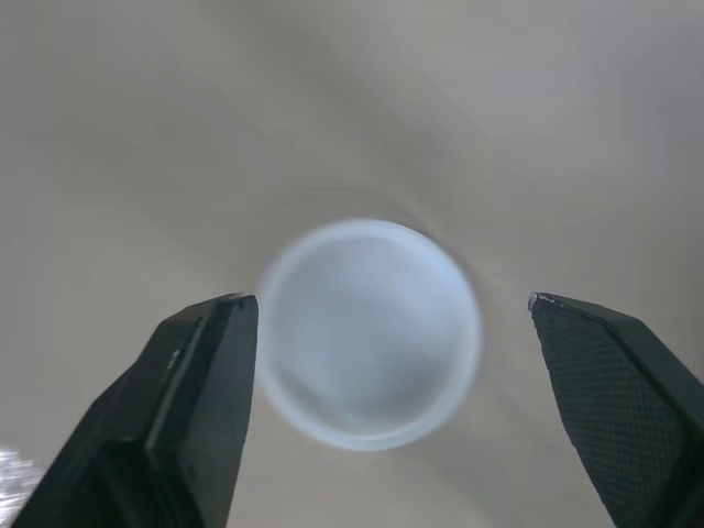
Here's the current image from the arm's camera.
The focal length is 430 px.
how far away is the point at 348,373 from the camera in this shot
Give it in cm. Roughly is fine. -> 12
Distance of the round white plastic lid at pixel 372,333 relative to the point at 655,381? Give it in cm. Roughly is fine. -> 7
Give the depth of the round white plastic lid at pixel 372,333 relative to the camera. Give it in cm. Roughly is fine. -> 12
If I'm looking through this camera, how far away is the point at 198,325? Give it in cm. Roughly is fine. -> 7
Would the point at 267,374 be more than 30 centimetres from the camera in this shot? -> no
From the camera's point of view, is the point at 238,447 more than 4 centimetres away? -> yes
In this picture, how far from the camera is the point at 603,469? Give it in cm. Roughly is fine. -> 7
